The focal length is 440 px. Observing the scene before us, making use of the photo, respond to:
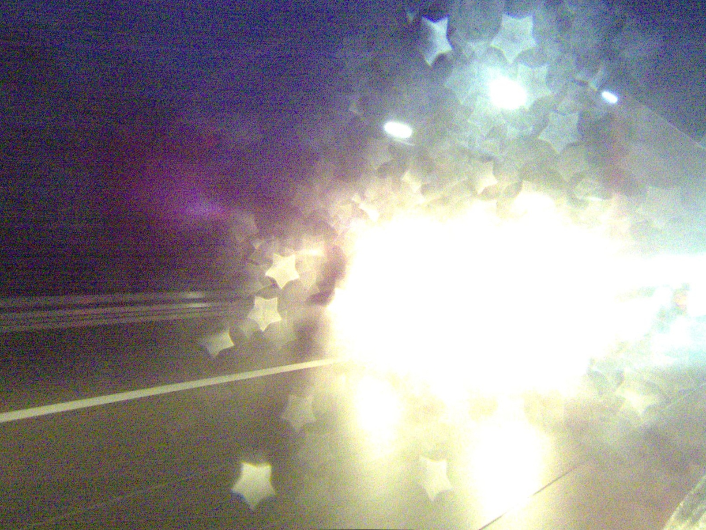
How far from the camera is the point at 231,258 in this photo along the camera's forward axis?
1382 cm

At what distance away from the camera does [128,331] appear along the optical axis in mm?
8067

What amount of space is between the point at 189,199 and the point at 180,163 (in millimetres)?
1839

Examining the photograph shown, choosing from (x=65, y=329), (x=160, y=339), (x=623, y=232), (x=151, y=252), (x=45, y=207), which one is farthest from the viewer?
(x=151, y=252)

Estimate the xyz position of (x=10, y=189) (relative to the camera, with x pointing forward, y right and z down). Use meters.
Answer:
(11.54, -8.85, -1.88)

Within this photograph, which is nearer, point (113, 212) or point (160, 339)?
point (160, 339)

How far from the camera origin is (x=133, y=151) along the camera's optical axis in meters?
11.7

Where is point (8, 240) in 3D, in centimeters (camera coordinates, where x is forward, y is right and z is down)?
(1022, -787, -54)

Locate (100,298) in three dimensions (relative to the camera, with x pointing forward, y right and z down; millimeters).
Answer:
(7914, -4484, 577)

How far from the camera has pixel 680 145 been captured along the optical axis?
26.8ft

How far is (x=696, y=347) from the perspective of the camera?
297 inches

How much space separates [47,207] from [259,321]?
5.43m

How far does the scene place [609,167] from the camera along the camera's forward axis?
6345mm

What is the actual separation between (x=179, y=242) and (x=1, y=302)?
5.27 m

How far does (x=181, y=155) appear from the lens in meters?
12.7

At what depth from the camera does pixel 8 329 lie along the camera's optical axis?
23.1 feet

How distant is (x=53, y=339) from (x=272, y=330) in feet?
12.5

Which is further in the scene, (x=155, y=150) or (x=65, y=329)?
(x=155, y=150)

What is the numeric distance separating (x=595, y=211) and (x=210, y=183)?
1161 centimetres

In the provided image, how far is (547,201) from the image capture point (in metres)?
5.11

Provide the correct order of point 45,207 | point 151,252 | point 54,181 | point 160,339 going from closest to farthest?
point 160,339
point 45,207
point 54,181
point 151,252

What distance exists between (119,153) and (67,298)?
5863mm
